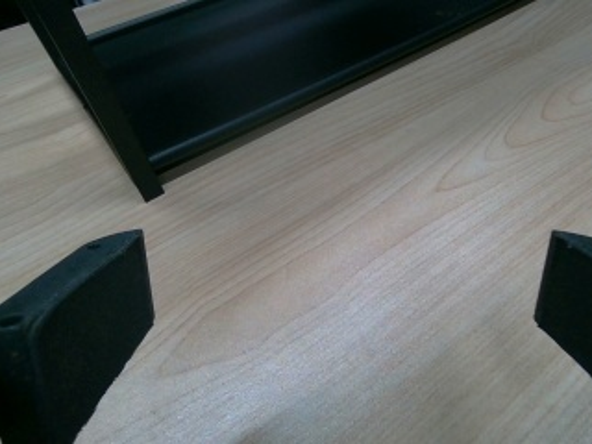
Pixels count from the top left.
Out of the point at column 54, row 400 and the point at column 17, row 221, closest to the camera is the point at column 54, row 400.
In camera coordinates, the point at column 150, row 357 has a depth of 13.4 cm.
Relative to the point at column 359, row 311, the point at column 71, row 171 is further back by 7.9 cm.
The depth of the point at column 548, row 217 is 15.8 cm.
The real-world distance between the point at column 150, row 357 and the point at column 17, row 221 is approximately 11.3 cm.
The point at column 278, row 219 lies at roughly 17.5 cm from the camera.
